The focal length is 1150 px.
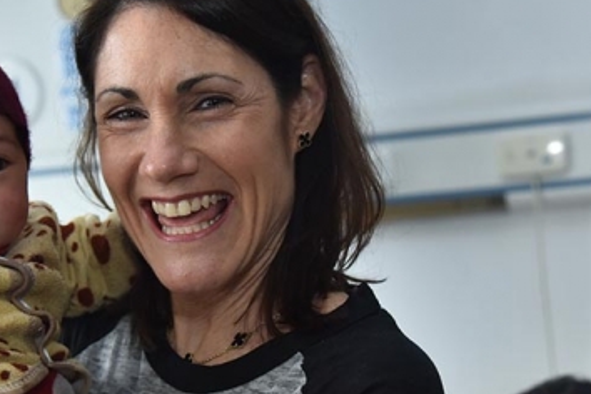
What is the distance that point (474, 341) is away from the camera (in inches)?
62.5

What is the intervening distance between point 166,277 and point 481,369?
0.74m

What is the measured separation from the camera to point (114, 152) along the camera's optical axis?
90cm

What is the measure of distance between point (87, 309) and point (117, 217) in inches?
3.4

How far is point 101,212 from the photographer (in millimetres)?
1221

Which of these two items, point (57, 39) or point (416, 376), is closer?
point (416, 376)

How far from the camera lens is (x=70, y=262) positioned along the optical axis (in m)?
1.00

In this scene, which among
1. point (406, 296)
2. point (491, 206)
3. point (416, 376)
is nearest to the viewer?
point (416, 376)

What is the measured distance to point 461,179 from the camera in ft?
6.04

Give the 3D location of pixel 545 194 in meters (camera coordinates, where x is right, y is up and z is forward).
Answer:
(0.40, 0.00, 1.88)

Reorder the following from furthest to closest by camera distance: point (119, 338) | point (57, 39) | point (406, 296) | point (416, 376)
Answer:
point (57, 39) → point (406, 296) → point (119, 338) → point (416, 376)

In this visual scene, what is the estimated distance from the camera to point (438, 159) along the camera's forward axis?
1899mm

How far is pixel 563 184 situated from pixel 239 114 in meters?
1.15

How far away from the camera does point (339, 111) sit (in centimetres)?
96

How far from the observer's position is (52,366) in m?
0.90

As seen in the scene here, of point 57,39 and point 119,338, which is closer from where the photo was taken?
point 119,338

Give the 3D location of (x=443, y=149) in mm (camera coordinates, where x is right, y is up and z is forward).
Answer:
(243, 78, 1920)

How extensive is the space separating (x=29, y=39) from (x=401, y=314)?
130 centimetres

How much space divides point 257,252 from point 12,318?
201 millimetres

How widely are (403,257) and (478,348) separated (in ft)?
0.63

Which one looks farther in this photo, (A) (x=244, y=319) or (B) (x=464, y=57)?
(B) (x=464, y=57)

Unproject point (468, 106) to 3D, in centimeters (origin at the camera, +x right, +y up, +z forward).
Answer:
(29, 15, 195)

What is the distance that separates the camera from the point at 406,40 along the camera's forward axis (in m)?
1.91
